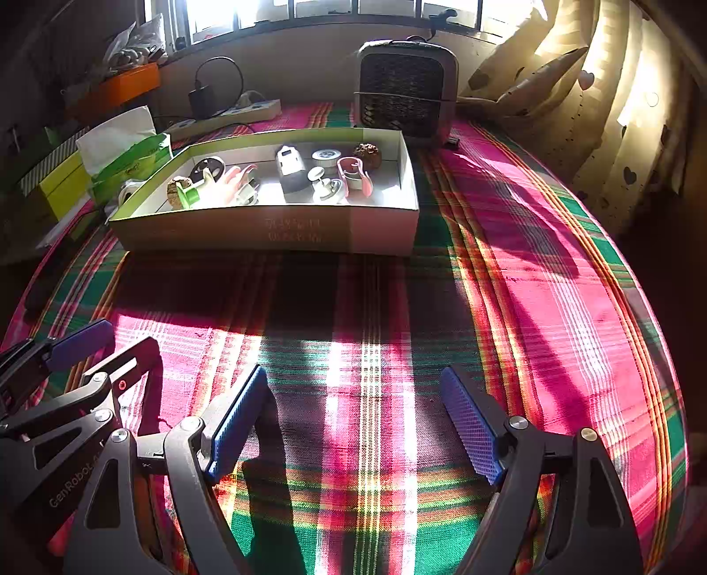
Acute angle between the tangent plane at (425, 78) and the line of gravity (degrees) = 3
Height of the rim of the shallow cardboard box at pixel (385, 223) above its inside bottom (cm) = 3
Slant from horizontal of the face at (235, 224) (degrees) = 90
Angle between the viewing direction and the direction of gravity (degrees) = 40
